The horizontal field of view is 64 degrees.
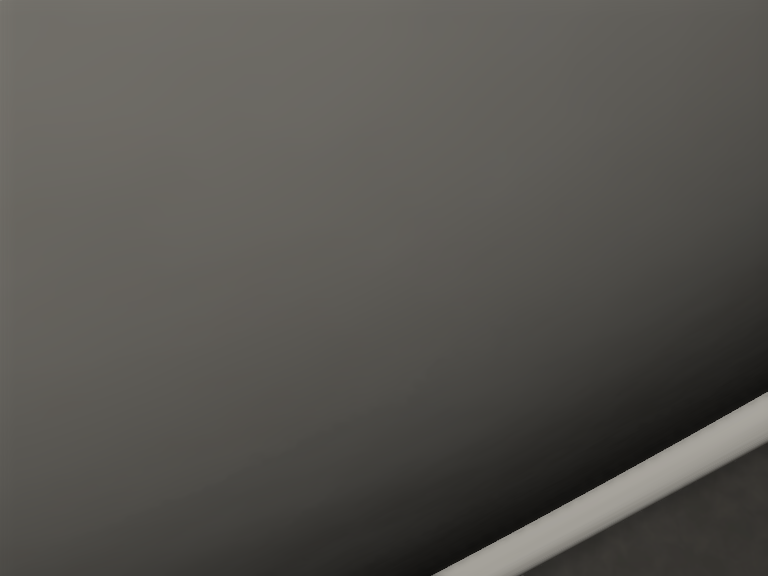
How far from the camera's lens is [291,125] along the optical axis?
0.276ft

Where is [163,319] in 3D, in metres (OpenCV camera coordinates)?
(-0.038, 0.005, 0.108)

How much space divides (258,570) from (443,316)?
0.775ft

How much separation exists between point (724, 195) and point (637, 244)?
2.8cm

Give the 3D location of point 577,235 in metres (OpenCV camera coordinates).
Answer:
(0.049, -0.013, 0.155)

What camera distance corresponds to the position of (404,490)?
1.067 feet

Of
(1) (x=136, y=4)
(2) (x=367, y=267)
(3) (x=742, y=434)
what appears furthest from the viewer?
(2) (x=367, y=267)

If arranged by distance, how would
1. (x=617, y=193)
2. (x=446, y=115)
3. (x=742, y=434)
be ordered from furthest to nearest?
(x=617, y=193) → (x=446, y=115) → (x=742, y=434)

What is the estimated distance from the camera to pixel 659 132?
0.428 ft

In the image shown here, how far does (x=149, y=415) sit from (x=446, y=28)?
3.95 inches

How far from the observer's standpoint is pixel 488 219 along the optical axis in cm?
12.9

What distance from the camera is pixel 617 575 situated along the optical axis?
1.44m

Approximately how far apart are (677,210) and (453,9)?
117mm

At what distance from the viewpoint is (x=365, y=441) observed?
0.22m

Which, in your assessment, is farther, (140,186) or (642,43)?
(642,43)

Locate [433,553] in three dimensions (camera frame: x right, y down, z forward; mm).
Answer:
(56, 298, 693)

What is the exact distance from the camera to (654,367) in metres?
0.35

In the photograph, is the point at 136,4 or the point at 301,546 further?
the point at 301,546

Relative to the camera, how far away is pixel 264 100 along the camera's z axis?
7.9cm

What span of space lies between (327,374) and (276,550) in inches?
7.44

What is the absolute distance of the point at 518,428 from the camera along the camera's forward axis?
12.74 inches

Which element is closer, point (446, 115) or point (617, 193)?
point (446, 115)
